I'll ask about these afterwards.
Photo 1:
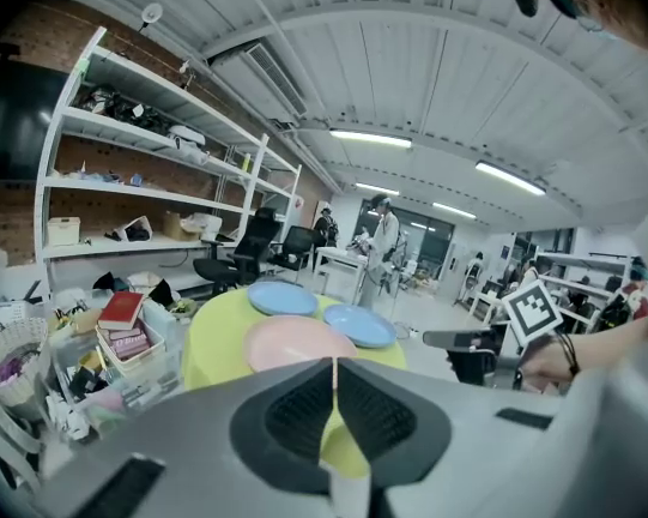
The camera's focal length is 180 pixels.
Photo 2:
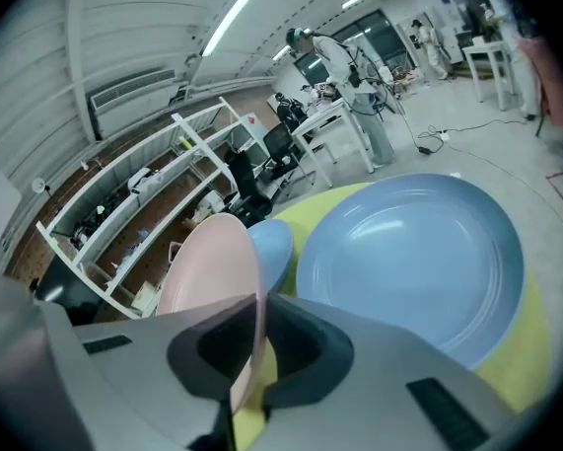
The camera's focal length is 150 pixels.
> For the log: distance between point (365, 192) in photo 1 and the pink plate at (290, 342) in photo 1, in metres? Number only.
5.01
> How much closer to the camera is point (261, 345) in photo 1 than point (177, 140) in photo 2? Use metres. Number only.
1.46
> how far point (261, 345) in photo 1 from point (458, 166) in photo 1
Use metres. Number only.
3.95
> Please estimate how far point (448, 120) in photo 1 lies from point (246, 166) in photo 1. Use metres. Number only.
2.63
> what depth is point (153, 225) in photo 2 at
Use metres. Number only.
1.58
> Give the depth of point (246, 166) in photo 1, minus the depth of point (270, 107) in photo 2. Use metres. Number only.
-1.96
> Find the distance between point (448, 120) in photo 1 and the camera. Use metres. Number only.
1.75
